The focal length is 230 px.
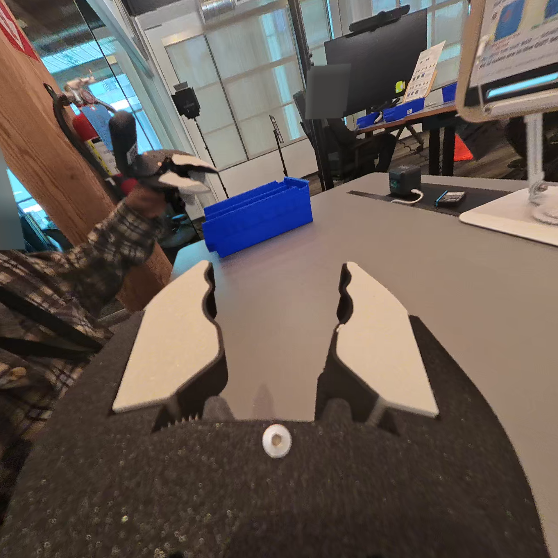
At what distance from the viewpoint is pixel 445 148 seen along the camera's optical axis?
6.891 ft

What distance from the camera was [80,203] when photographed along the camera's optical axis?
0.685 meters

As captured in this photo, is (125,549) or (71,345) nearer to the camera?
(125,549)

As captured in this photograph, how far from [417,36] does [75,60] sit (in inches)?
197.22

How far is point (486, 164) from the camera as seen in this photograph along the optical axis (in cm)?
265.4

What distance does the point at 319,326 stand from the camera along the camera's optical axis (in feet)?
0.984

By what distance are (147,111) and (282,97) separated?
96.83 inches

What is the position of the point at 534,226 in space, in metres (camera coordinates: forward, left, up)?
(0.326, -0.355, 0.073)

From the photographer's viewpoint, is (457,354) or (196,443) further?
(457,354)

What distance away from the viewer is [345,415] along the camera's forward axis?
0.057 meters

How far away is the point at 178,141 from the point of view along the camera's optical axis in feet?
13.803

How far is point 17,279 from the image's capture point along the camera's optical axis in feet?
1.085

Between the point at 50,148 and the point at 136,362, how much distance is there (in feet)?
2.853

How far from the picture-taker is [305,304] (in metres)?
0.346

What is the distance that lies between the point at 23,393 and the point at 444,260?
536 mm

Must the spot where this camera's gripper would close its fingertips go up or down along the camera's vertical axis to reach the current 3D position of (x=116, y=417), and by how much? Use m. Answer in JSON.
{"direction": "down", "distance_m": 0.042}

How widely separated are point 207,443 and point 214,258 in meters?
0.606

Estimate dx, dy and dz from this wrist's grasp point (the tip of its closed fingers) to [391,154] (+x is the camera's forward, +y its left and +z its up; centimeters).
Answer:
(234.4, -119.4, 131.4)

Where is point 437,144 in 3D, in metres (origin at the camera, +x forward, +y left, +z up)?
(2.233, -1.512, 1.282)

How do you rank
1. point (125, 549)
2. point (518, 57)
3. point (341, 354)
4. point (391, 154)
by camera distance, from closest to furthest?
point (125, 549) < point (341, 354) < point (518, 57) < point (391, 154)

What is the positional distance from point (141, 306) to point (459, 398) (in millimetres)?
993

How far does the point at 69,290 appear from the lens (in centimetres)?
42.7

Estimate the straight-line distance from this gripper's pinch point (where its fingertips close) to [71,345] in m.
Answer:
0.365

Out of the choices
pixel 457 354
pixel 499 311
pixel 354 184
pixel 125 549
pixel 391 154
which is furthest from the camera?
pixel 391 154

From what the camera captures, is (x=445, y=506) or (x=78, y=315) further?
(x=78, y=315)

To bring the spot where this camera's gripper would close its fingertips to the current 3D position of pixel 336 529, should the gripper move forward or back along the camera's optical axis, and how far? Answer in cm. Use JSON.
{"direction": "back", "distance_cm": 10.5}

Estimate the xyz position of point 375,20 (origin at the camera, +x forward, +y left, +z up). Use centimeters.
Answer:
(329.9, -136.6, 363.9)
